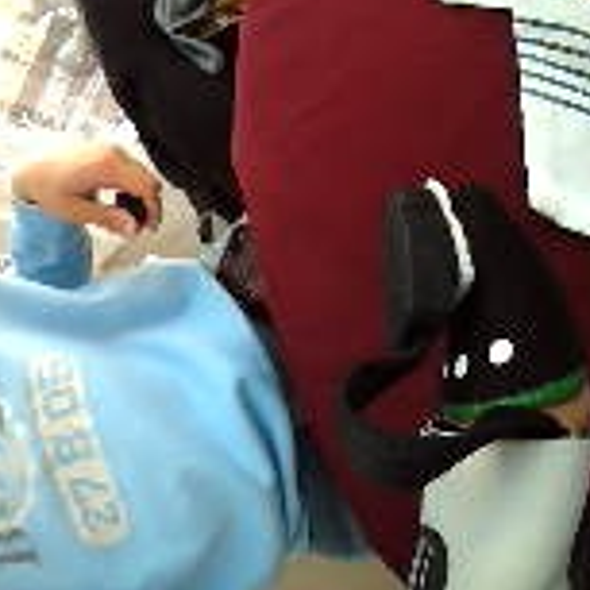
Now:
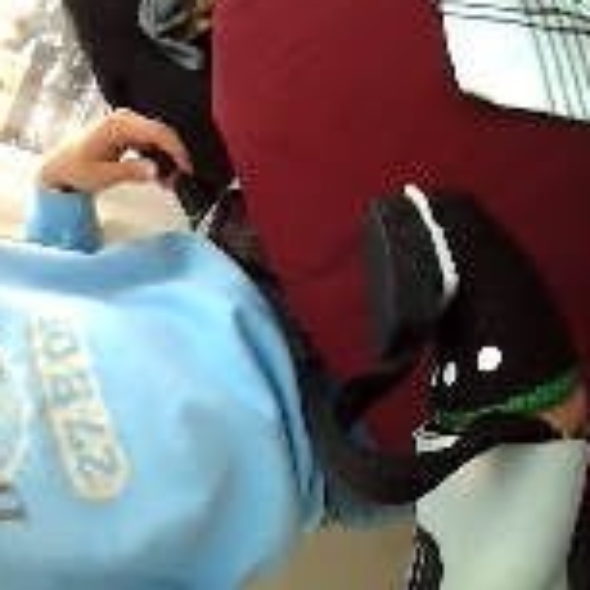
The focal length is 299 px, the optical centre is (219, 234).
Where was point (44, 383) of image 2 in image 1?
[46, 444]
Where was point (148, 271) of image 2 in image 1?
[147, 313]
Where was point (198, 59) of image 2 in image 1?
[217, 61]
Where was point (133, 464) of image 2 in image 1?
[133, 518]
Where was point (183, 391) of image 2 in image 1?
[182, 453]
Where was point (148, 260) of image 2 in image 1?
[147, 299]
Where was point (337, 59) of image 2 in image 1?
[382, 125]
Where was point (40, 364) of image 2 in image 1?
[41, 424]
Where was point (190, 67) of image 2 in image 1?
[208, 69]
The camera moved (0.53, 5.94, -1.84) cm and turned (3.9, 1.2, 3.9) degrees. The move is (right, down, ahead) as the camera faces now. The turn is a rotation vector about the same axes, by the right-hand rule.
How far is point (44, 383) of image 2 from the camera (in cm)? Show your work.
In image 1: (46, 444)
Lens distortion: too large to triangulate
Estimated depth ≈ 16.4 cm
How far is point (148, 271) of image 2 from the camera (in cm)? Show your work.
In image 1: (147, 313)
Lens distortion: small
With the camera's turn undone = (147, 313) rotated by (-3.9, -1.2, -3.9) degrees = (145, 341)
Disparity in y = 341 - 271 = 70 px
Pixels from centre = 341 - 234 = 107 px
Depth = (focal length · move down - pixels from centre · move ahead) / disparity = (299 · 5.94 - 107 · (-1.84)) / 70 = (1776.06 - (-196.88)) / 70 = 1972.94 / 70 = 28.2 cm
